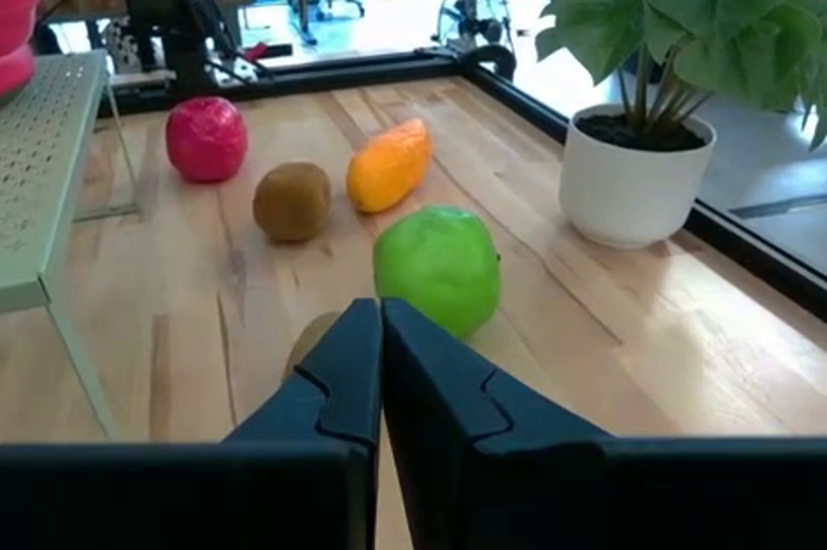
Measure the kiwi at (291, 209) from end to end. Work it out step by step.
Real size ≈ 5.9 cm
Opposite edges: (291, 163), (291, 240)
Size in the image = 240 - 163 = 77 px
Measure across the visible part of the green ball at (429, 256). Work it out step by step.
Real size ≈ 7.4 cm
Opposite edges: (382, 233), (499, 292)
Size in the image = sqrt((499 - 382)^2 + (292 - 233)^2) = 131 px
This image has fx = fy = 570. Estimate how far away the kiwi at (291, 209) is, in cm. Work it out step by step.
Distance from the camera = focal length * real size / size in the image = 570 * 5.9 / 77 = 43.7 cm
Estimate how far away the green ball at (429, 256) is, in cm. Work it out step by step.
Distance from the camera = focal length * real size / size in the image = 570 * 7.4 / 131 = 32.2 cm
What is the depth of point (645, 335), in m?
0.343
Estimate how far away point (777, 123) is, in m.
2.712
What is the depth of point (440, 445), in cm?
7.1
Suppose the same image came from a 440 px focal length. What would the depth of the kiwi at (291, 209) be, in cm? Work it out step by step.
Distance from the camera = focal length * real size / size in the image = 440 * 5.9 / 77 = 33.7 cm
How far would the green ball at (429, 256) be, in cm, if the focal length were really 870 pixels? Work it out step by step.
Distance from the camera = focal length * real size / size in the image = 870 * 7.4 / 131 = 49.1 cm
